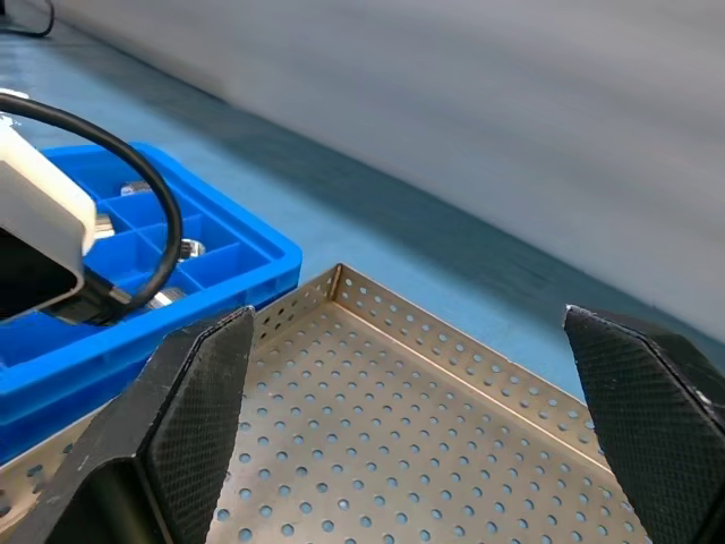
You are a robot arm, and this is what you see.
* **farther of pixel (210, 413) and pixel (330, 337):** pixel (330, 337)
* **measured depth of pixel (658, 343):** 2.9 inches
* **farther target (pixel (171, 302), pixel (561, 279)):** pixel (561, 279)
